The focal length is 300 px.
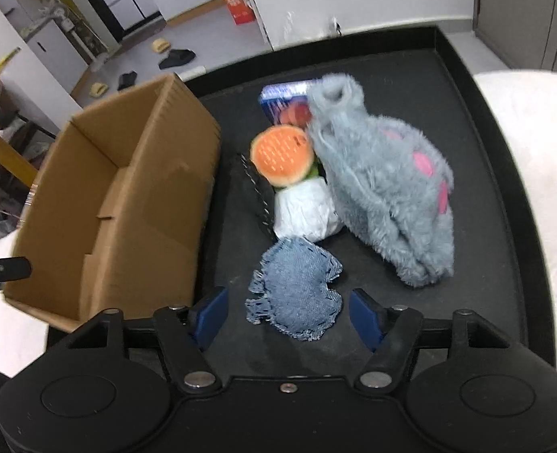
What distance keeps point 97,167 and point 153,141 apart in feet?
0.50

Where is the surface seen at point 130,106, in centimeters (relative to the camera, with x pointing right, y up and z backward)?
(-13.1, 10.4, -22.5)

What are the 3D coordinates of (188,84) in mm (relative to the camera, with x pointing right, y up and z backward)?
(-104, 161, -304)

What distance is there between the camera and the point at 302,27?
0.85m

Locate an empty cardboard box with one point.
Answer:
[120, 197]

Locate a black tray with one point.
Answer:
[494, 149]

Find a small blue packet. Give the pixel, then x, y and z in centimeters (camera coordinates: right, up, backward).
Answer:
[284,101], at (0.4, 9.2, -20.7)

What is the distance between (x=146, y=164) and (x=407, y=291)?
178 mm

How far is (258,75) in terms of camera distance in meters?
0.29

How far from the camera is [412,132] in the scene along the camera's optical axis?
0.17m

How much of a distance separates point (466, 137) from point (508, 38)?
1.04 meters

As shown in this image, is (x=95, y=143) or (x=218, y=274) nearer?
(x=218, y=274)

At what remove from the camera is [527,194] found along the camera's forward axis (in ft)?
0.45

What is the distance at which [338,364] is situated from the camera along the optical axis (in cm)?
16.3

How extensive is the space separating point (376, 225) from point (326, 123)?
0.06m

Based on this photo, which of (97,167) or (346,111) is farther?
(97,167)

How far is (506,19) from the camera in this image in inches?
24.94

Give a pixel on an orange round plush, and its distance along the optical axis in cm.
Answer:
(282, 155), 20.8 cm

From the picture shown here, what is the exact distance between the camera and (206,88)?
0.31 metres

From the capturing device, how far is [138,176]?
0.540 feet

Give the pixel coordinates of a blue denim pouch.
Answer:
(296, 294)

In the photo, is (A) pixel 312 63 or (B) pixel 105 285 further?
(A) pixel 312 63
